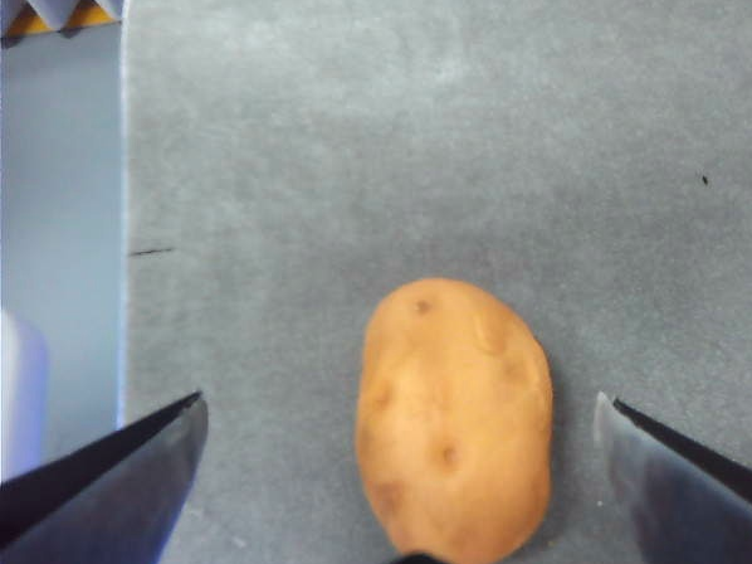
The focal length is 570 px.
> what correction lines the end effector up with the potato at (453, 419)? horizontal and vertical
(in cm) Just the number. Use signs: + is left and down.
(-1.1, +1.3)
